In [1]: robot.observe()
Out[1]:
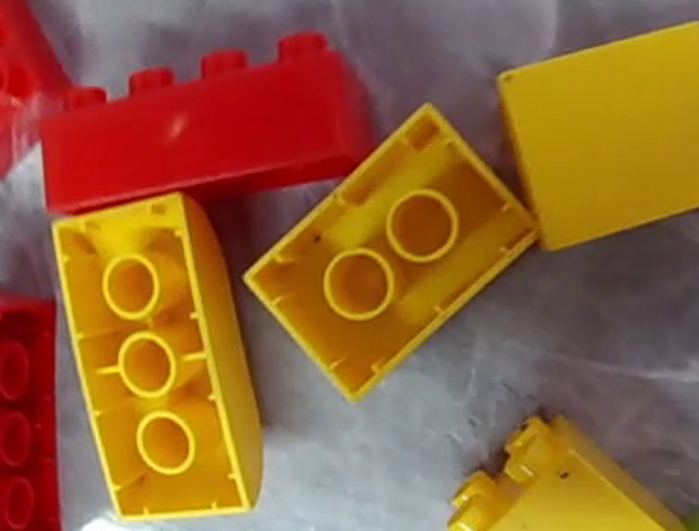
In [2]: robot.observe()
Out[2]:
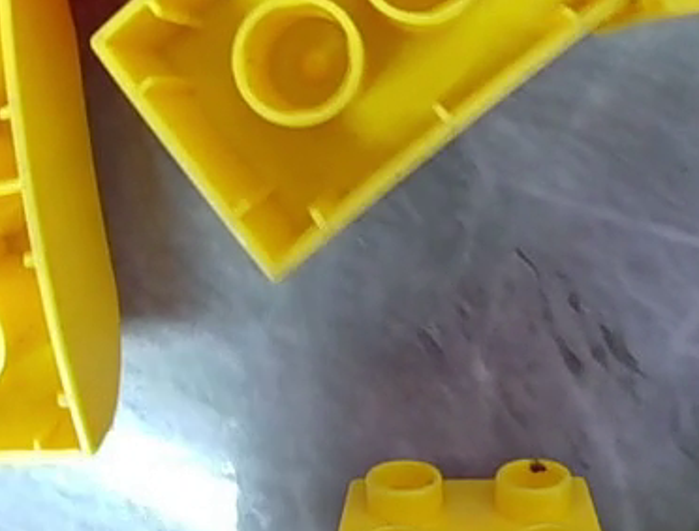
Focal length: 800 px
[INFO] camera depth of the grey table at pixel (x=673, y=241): 10 centimeters
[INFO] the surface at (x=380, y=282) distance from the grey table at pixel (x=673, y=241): 4 centimeters
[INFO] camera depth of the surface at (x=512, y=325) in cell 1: 16 centimeters
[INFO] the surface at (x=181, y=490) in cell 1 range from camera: 16 centimeters
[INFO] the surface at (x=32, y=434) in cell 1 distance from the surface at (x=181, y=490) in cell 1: 5 centimeters
